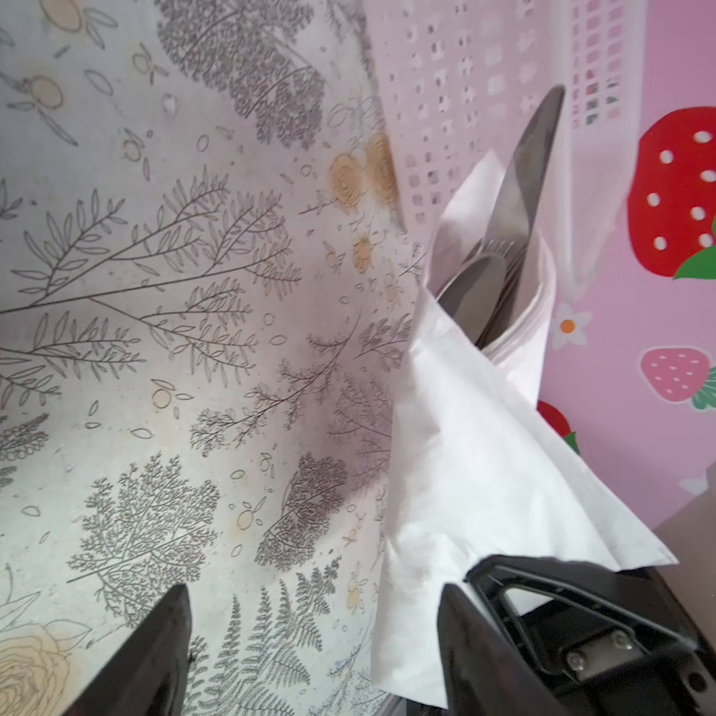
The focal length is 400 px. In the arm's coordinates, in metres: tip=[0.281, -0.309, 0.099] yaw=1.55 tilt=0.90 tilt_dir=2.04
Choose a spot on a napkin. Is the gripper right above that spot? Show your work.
Napkin: at (494, 488)
Going straight down, the gripper lands at: (141, 506)
Offset right in the picture ~ 0.064 m
Offset up in the picture ~ 0.014 m
Picture right, in the arm's axes = (cos(yaw), sin(yaw)) = (cos(1.55), sin(1.55)) = (0.021, 1.000)
Picture up, in the arm's axes = (-sin(yaw), cos(yaw)) = (-1.000, 0.021)
Move = offset right * picture right + offset up * picture up = 0.064 * (0.021, 1.000) + 0.014 * (-1.000, 0.021) = (-0.013, 0.064) m
New position = tip + move = (0.281, -0.309) + (-0.013, 0.064) = (0.268, -0.245) m
Distance to move = sqrt((-0.013)**2 + 0.064**2) = 0.065 m
Lined up (within 0.02 m)? 0.065 >= 0.02, so no
